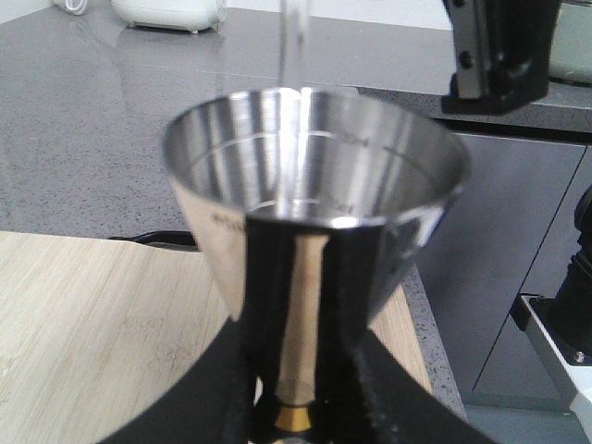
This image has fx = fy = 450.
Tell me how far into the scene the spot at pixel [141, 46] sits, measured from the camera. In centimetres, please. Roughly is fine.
About 79 cm.

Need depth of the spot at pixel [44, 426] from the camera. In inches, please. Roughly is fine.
About 8 in.

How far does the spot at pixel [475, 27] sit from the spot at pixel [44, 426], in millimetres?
About 217 mm.

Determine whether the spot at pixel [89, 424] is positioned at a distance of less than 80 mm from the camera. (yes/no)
No.

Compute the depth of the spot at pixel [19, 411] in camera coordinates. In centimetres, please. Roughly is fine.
About 20 cm.

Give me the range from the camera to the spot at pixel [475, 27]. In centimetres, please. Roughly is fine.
About 11 cm.

